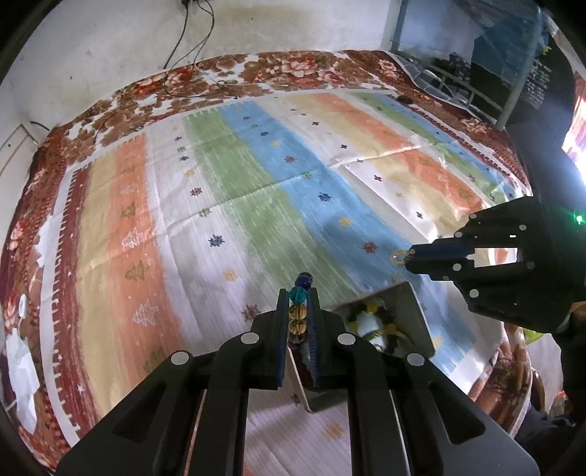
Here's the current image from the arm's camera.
Depth-wise, which is further back, pixel 334,377 or the striped pastel cloth at 256,182? -> the striped pastel cloth at 256,182
Depth-wise, which is further back, the floral blanket at 293,66 or pixel 447,302? -> the floral blanket at 293,66
Depth-wise, which is further back, pixel 370,168 or pixel 275,71? -> pixel 275,71
Depth-wise, which is further back, pixel 310,179 or pixel 129,247? -> pixel 310,179
What's the depth of pixel 334,201 in this frame in centimeters? Roughly is fine. Spell it out. -> thirty-seven centimetres
What is the Euclidean distance between the striped pastel cloth at 256,182 and the floral blanket at 293,66 in centimeters? Roughly is fine. Spell it out. -> seventy-seven centimetres
